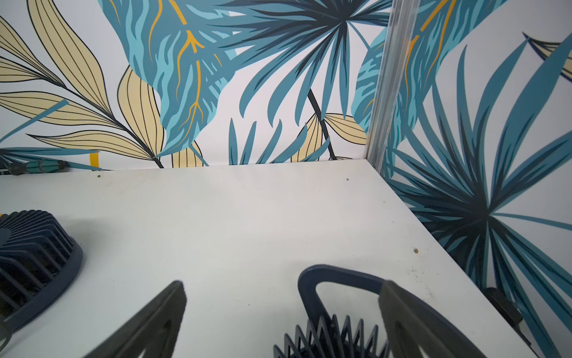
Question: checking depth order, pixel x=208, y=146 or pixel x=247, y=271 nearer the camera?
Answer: Pixel x=247, y=271 is in front.

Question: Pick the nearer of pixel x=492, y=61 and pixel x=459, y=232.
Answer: Should be pixel x=492, y=61.

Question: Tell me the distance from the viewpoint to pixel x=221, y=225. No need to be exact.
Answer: 318 millimetres.

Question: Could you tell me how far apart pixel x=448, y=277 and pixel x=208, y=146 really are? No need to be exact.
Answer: About 487 millimetres, straight-line.

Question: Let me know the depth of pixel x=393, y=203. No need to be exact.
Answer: It's roughly 350 millimetres from the lens.

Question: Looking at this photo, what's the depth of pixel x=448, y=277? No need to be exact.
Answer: 238 millimetres from the camera.

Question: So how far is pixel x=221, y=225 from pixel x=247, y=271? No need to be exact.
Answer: About 93 millimetres apart.

